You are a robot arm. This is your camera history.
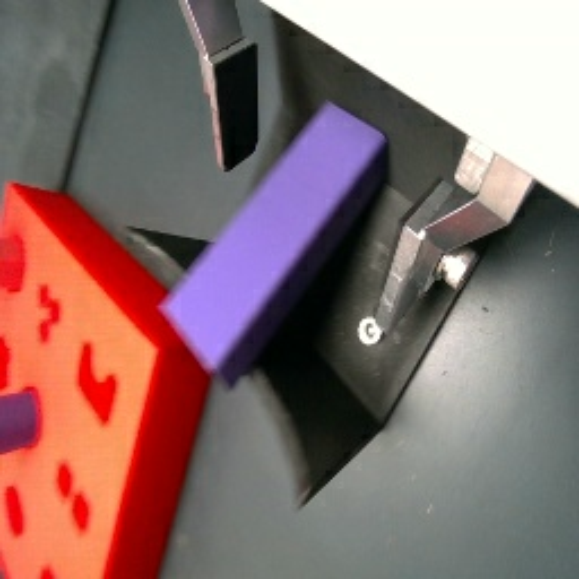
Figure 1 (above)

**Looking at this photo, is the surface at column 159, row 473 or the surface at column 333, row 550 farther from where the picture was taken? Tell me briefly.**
The surface at column 159, row 473 lies farther out.

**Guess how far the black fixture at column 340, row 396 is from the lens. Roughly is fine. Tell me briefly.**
Estimated at 16 centimetres.

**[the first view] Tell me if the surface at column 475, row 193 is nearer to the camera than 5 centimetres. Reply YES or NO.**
NO

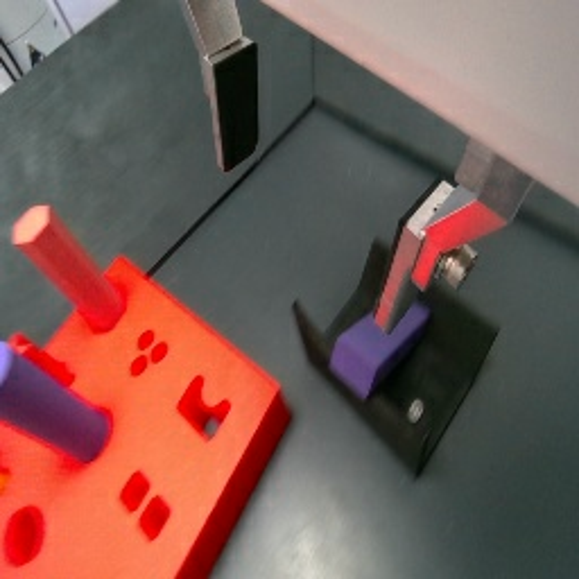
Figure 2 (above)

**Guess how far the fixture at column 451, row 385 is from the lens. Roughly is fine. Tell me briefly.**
Maybe 29 centimetres.

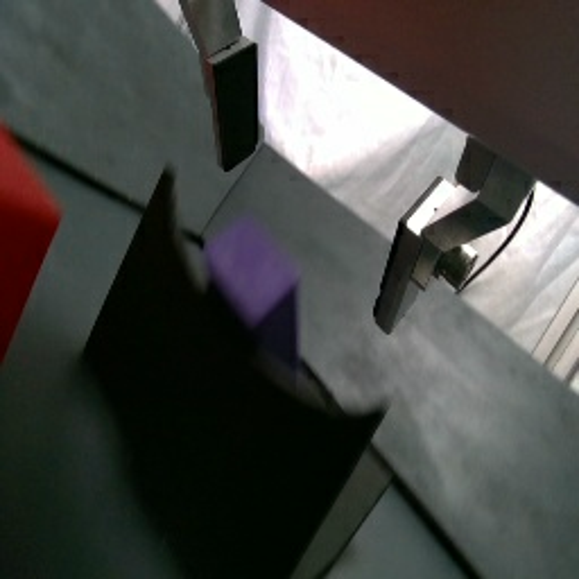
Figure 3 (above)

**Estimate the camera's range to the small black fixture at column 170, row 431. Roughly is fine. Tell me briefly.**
It's 13 centimetres away.

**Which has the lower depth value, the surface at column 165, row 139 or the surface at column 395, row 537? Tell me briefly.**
The surface at column 395, row 537 is closer to the camera.

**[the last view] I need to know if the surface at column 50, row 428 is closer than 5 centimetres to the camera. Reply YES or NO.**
NO

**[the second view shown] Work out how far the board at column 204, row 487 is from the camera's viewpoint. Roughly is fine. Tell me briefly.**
26 centimetres.

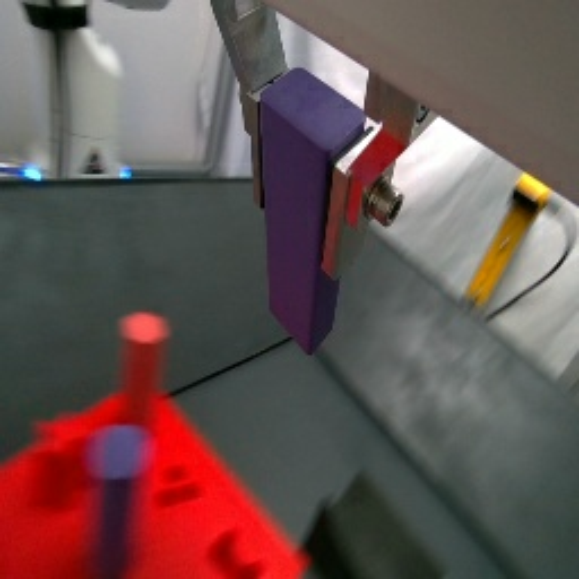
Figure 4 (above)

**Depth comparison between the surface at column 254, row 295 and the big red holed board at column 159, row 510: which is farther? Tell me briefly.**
The surface at column 254, row 295 is the more distant one.

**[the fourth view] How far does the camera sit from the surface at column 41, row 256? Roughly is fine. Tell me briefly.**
About 37 centimetres from the camera.

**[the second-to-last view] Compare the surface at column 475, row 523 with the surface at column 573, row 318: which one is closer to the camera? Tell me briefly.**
The surface at column 475, row 523 is closer to the camera.

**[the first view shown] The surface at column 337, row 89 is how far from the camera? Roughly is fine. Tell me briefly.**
Roughly 16 centimetres from the viewpoint.

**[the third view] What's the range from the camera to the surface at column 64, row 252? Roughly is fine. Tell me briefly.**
I'd say 22 centimetres.

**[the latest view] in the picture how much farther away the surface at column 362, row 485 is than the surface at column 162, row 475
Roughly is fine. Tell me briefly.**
Around 10 centimetres, I think.

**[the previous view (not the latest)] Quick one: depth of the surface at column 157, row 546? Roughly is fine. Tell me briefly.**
Looks like 12 centimetres.

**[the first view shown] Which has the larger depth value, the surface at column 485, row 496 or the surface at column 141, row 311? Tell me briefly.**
The surface at column 141, row 311 is deeper.

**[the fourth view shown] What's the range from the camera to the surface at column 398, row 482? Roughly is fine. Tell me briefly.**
Around 50 centimetres.

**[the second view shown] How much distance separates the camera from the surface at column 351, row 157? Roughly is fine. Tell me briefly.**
Depth: 45 centimetres.

